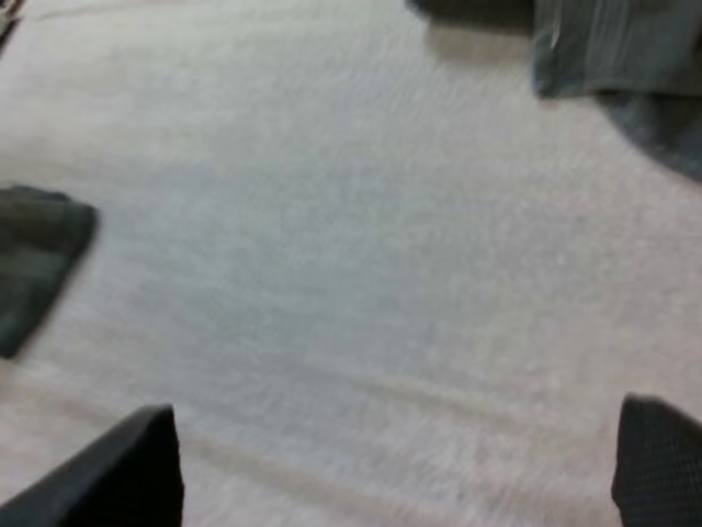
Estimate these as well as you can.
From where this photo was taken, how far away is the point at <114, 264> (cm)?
54.0 cm

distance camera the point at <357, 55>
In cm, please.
55.4 cm

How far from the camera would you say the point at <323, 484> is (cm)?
40.8 cm

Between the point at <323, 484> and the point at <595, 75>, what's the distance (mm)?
322 mm

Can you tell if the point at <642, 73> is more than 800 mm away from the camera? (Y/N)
N

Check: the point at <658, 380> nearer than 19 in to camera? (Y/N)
Y

